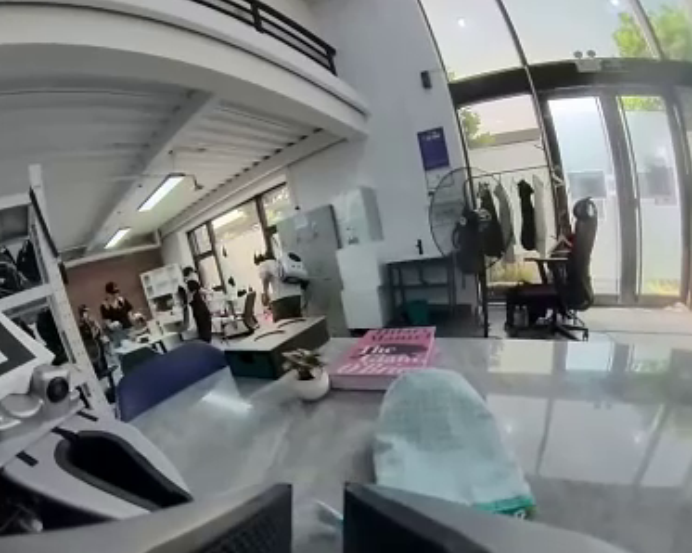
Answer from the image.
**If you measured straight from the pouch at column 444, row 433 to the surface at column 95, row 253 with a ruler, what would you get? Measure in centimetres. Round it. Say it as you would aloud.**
Five hundred ninety centimetres

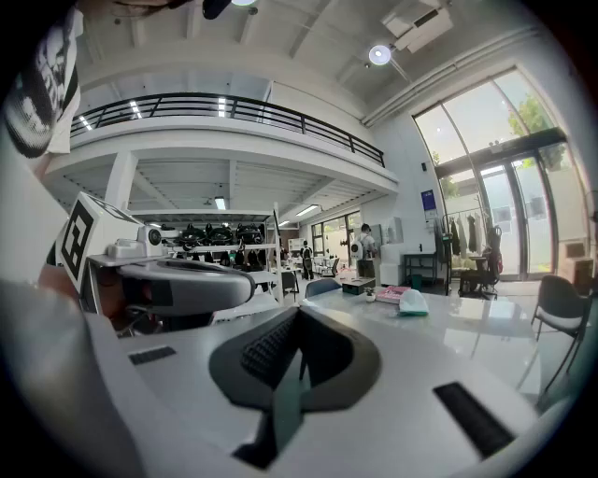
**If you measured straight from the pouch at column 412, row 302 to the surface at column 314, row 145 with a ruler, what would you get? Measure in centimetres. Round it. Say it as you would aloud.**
Two hundred twenty-six centimetres

